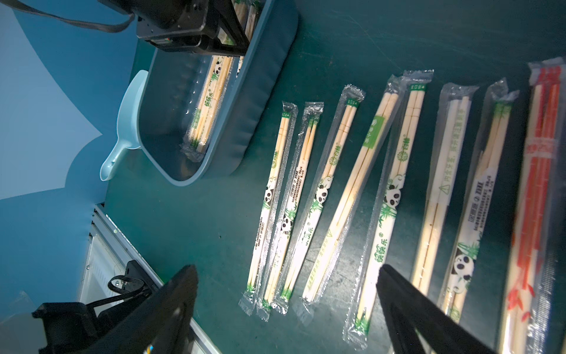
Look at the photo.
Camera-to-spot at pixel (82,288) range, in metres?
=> That's 0.491 metres.
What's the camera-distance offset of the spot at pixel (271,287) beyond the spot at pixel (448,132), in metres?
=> by 0.071 metres
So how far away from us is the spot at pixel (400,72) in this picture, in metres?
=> About 0.175 metres.
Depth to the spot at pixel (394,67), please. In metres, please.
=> It's roughly 0.177 metres from the lens.
